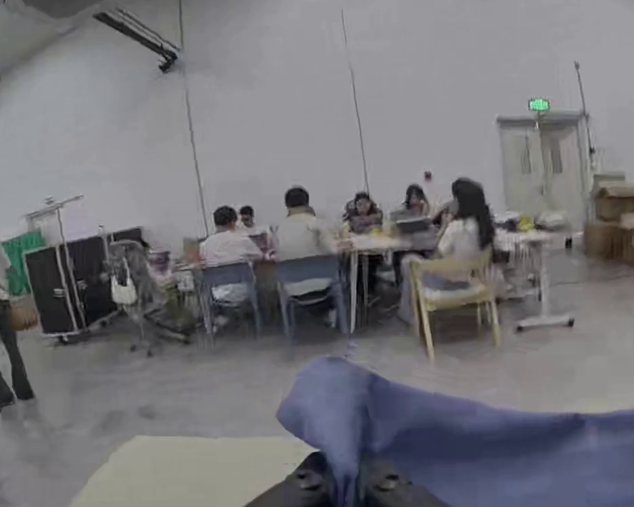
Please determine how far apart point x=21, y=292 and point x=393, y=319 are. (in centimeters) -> 761.8 cm
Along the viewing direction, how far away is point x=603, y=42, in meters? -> 4.710 m
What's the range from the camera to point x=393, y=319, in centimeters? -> 359.0 cm
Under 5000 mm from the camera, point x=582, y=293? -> yes
